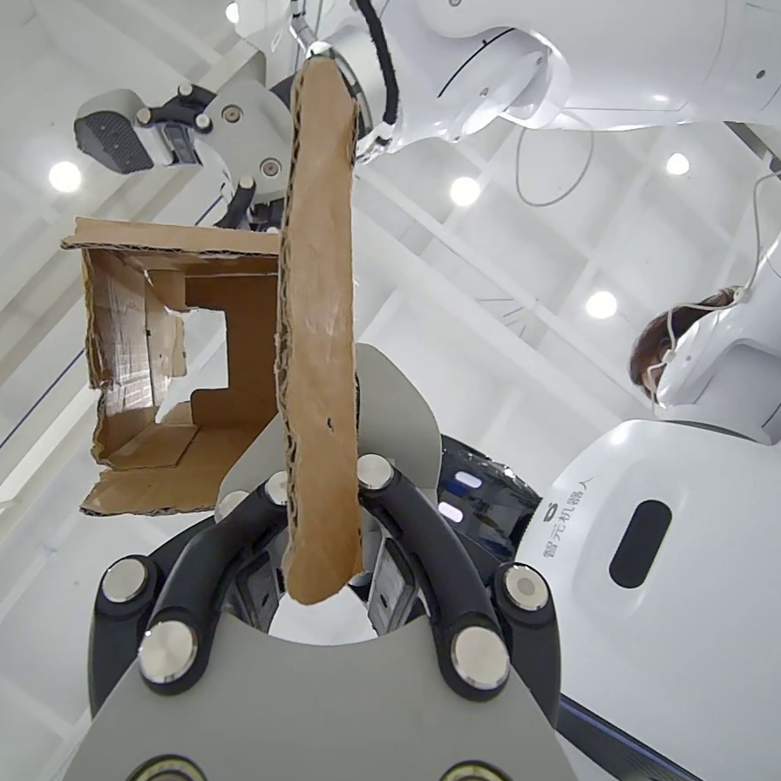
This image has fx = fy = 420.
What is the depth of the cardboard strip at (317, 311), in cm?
8.6
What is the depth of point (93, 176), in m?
3.38
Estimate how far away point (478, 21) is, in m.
0.23
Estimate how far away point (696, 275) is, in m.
4.43
